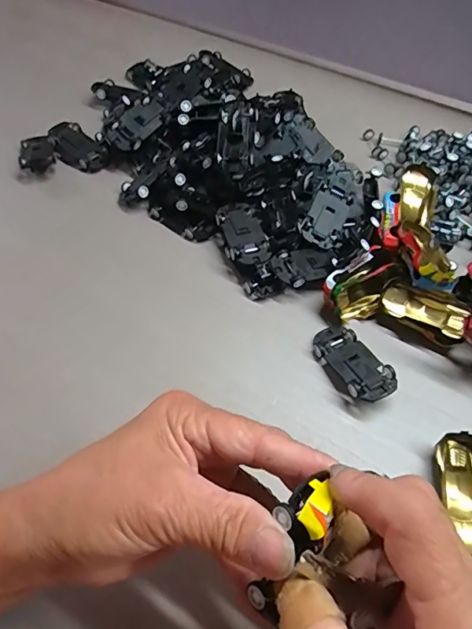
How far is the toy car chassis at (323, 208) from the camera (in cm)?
36.9
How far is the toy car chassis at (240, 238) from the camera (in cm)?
36.0
